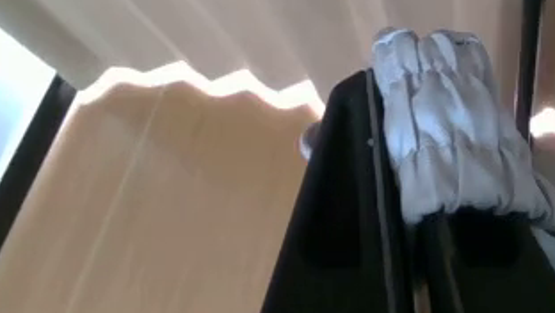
Question: 2.9 meters — is point column 15, row 217 closer than that to the camera?
1: No 2: Yes
Answer: 2

Question: How far away does point column 347, row 54 sit from the point where this was shot?
1: 1.07 meters 2: 3.80 meters 3: 2.02 meters
Answer: 1

Question: How far away from the viewer does point column 185, row 253 sit?
1: 1.36 meters 2: 0.36 meters 3: 0.18 meters 4: 0.70 meters
Answer: 1

Question: What's the depth of point column 132, row 29 in this frame?
1: 1.30 meters 2: 4.30 meters 3: 2.37 meters
Answer: 1

Question: Point column 91, row 112 — depth?
1: 1.63 meters 2: 3.44 meters
Answer: 1

